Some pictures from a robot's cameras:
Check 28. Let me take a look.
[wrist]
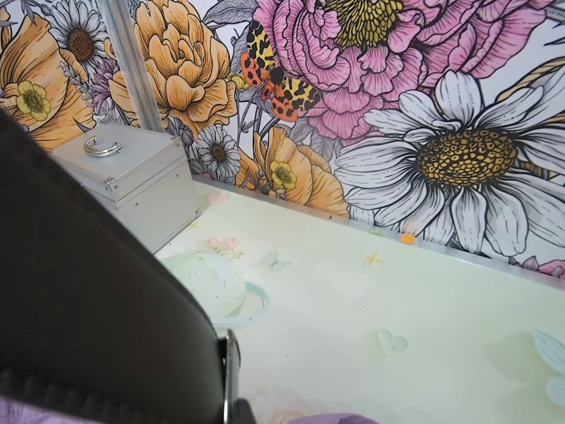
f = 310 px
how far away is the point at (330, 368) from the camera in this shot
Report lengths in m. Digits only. 0.385
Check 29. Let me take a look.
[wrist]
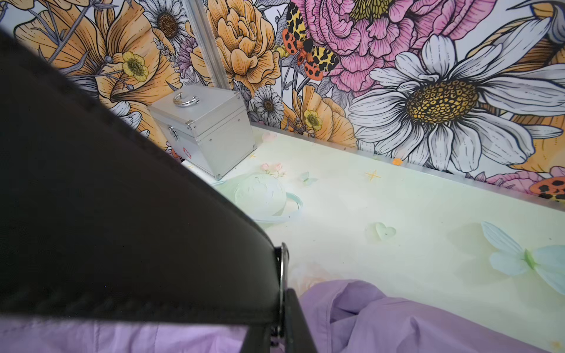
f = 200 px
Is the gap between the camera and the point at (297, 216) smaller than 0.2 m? no
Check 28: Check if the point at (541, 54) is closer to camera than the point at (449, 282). yes
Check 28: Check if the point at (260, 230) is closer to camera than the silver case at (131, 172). no
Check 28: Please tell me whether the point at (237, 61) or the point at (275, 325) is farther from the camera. point at (237, 61)
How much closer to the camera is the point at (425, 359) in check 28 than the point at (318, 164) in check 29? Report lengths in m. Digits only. 0.109
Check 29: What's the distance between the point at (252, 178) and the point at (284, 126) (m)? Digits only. 0.243
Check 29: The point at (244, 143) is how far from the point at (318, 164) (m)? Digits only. 0.213
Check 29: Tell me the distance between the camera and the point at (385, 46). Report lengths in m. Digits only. 0.365
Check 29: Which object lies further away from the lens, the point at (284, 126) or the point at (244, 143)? point at (284, 126)
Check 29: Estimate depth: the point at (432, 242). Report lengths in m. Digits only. 0.333
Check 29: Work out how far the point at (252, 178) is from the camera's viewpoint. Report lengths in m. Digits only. 0.513
